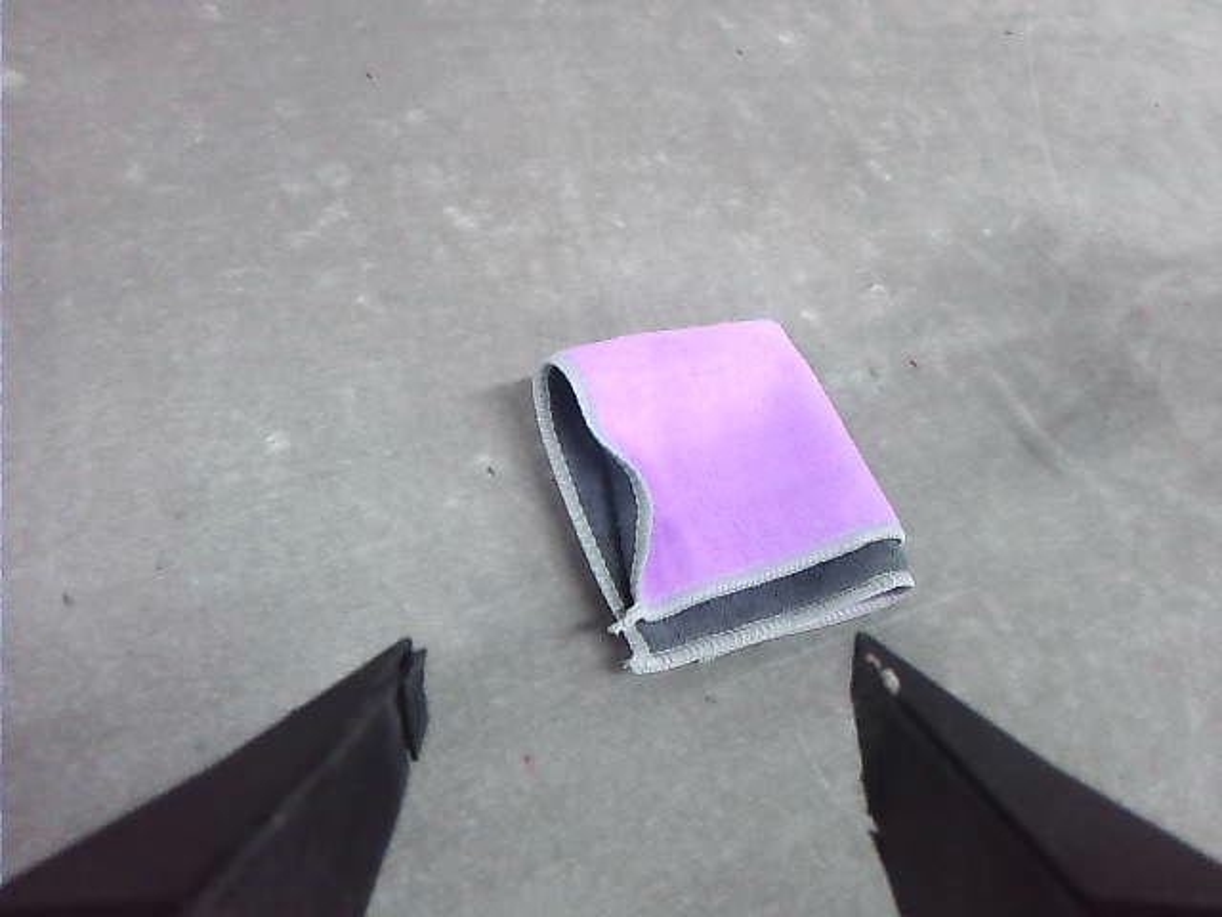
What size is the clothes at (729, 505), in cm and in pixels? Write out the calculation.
Real size ≈ 13.6 cm
Edge pixels: (674, 331), (771, 639)
Size in the image = √((771 − 674)² + (639 − 331)²) = 323 px
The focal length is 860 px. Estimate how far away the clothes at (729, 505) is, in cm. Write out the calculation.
Depth = focal length × real size / size in the image = 860 × 13.6 / 323 = 36.2 cm
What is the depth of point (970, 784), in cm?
9.0
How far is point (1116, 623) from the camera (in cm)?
37.2
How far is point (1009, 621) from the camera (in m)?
0.362
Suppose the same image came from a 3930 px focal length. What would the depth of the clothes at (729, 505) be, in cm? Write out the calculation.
Depth = focal length × real size / size in the image = 3930 × 13.6 / 323 = 165.5 cm
